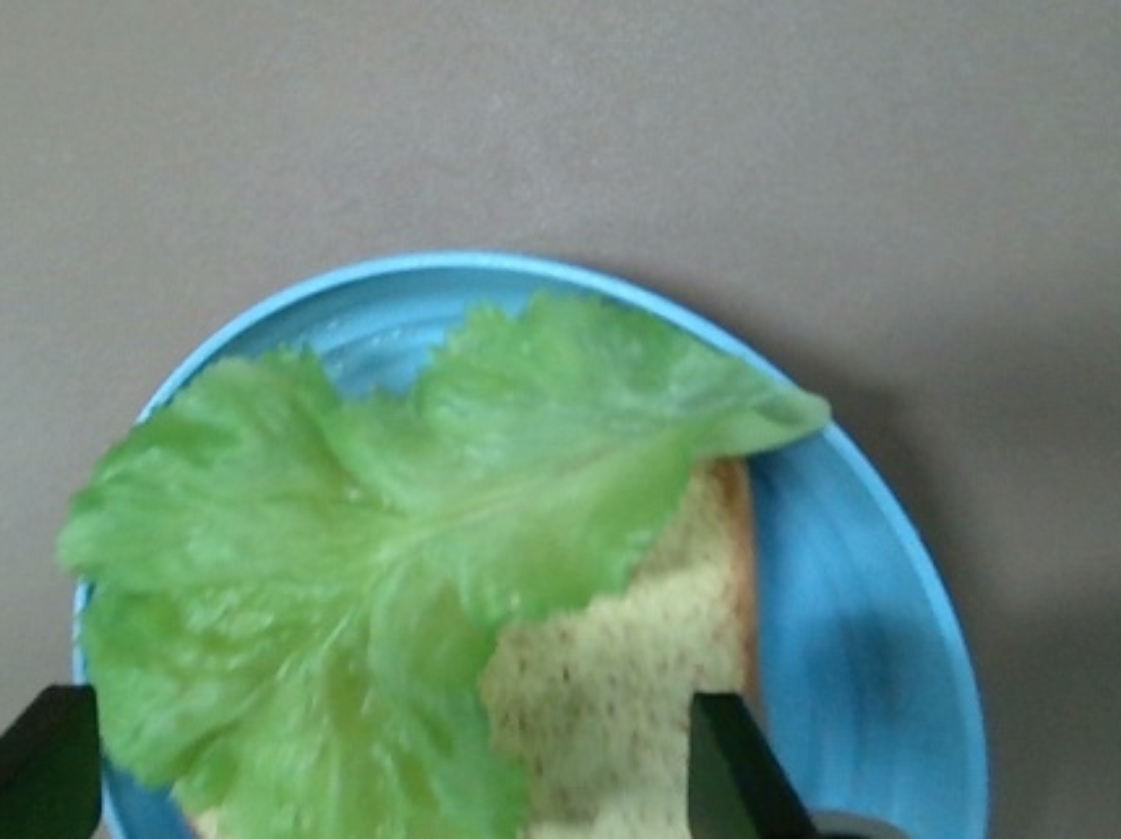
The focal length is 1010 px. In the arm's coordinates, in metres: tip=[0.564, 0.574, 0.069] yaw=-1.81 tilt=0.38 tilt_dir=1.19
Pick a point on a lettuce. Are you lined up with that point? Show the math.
Lettuce: pixel (303, 558)
Going straight down, the gripper lands at: (461, 661)
Offset right in the image ≈ -0.038 m
Offset up in the image ≈ 0.015 m
Image right, in the arm's axes = (cos(yaw), sin(yaw)) = (cos(-1.81), sin(-1.81)) = (-0.237, -0.972)
Image up, in the arm's axes = (-sin(yaw), cos(yaw)) = (0.972, -0.237)
Move = offset right × image right + offset up × image up = -0.038 × (-0.237, -0.972) + 0.015 × (0.972, -0.237) = (0.024, 0.033) m
Target = tip + move = (0.564, 0.574) + (0.024, 0.033) = (0.588, 0.607) m
Length of the move = √(0.024² + 0.033²) = 0.041 m
Lined up (within 0.02 m)? 0.041 ≥ 0.02, so no
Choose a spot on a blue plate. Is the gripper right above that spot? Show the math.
Blue plate: pixel (877, 733)
Going straight down, the gripper lands at: (461, 661)
Offset right in the image ≈ 0.072 m
Offset up in the image ≈ -0.017 m
Image right, in the arm's axes = (cos(yaw), sin(yaw)) = (cos(-1.81), sin(-1.81)) = (-0.237, -0.972)
Image up, in the arm's axes = (-sin(yaw), cos(yaw)) = (0.972, -0.237)
Move = offset right × image right + offset up × image up = 0.072 × (-0.237, -0.972) + (-0.017) × (0.972, -0.237) = (-0.034, -0.066) m
Target = tip + move = (0.564, 0.574) + (-0.034, -0.066) = (0.530, 0.508) m
Length of the move = √((-0.034)² + (-0.066)²) = 0.074 m
Lined up (within 0.02 m)? 0.074 ≥ 0.02, so no
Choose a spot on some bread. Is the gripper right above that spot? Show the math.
Bread: pixel (587, 689)
Going straight down, the gripper lands at: (461, 661)
Offset right in the image ≈ 0.017 m
Offset up in the image ≈ -0.012 m
Image right, in the arm's axes = (cos(yaw), sin(yaw)) = (cos(-1.81), sin(-1.81)) = (-0.237, -0.972)
Image up, in the arm's axes = (-sin(yaw), cos(yaw)) = (0.972, -0.237)
Move = offset right × image right + offset up × image up = 0.017 × (-0.237, -0.972) + (-0.012) × (0.972, -0.237) = (-0.016, -0.014) m
Target = tip + move = (0.564, 0.574) + (-0.016, -0.014) = (0.548, 0.560) m
Length of the move = √((-0.016)² + (-0.014)²) = 0.021 m
Lined up (within 0.02 m)? 0.021 ≥ 0.02, so no
